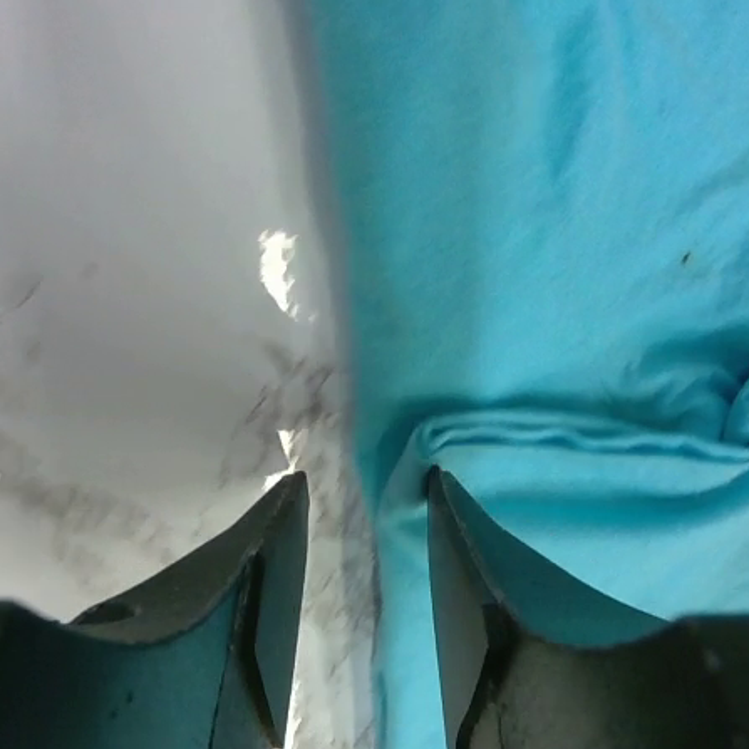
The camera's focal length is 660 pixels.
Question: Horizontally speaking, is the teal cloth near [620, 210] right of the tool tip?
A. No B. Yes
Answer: B

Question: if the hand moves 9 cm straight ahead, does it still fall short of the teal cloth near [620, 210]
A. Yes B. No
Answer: B

